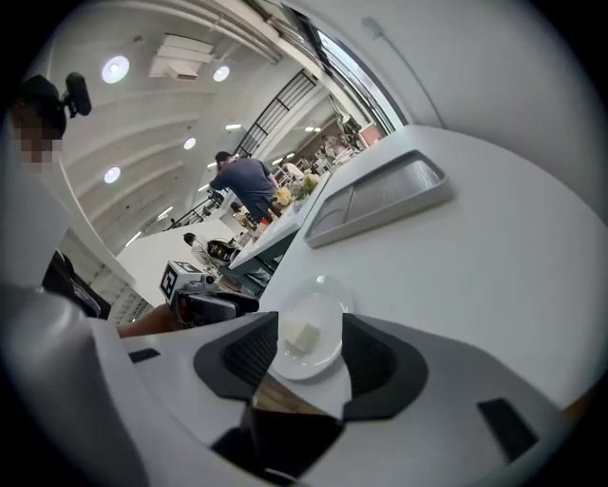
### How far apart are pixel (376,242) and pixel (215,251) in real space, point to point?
83.4 in

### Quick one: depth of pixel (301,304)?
9.0 in

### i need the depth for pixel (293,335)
6.9 in

